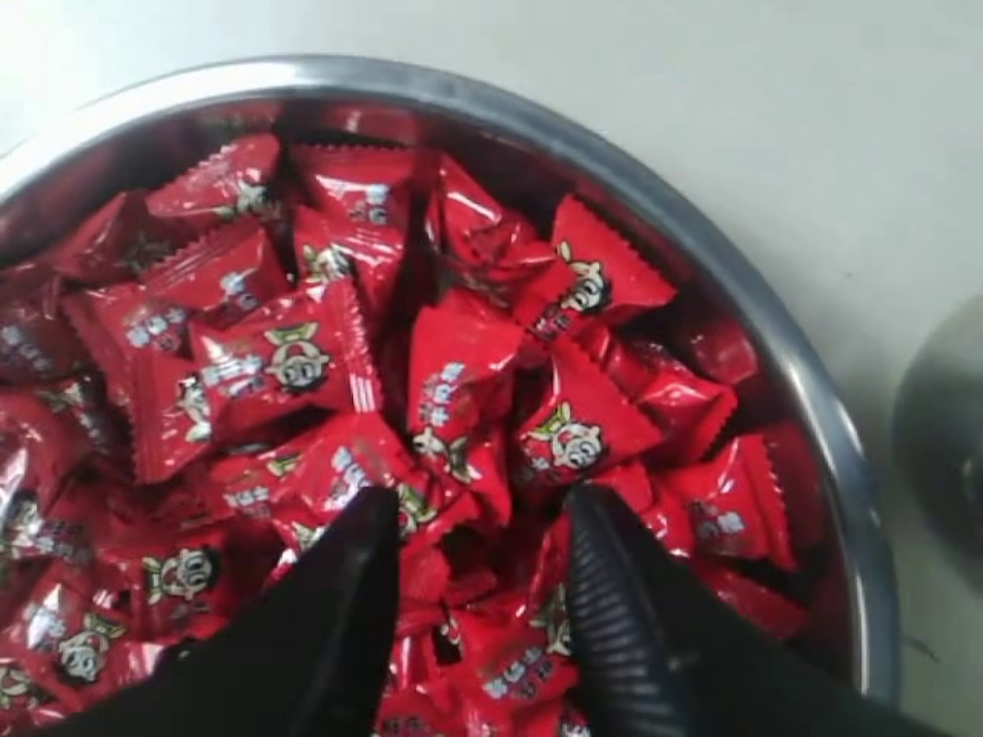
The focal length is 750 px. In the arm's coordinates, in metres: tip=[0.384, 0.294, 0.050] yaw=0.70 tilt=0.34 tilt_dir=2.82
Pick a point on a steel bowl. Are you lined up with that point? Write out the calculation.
Steel bowl: pixel (142, 134)
Going straight down, the gripper lands at: (522, 467)
Error right in the picture ≈ -0.083 m
Error up in the picture ≈ 0.070 m
Picture right, in the arm's axes = (cos(yaw), sin(yaw)) = (cos(0.70), sin(0.70)) = (0.765, 0.644)
Picture up, in the arm's axes = (-sin(yaw), cos(yaw)) = (-0.644, 0.765)
Move = error right * picture right + error up * picture up = -0.083 * (0.765, 0.644) + 0.070 * (-0.644, 0.765) = (-0.109, 0.000) m
New position = tip + move = (0.384, 0.294) + (-0.109, 0.000) = (0.275, 0.294) m
Distance to move = sqrt((-0.109)^2 + 0.000^2) = 0.109 m
Lined up (within 0.02 m)? 0.109 >= 0.02, so no
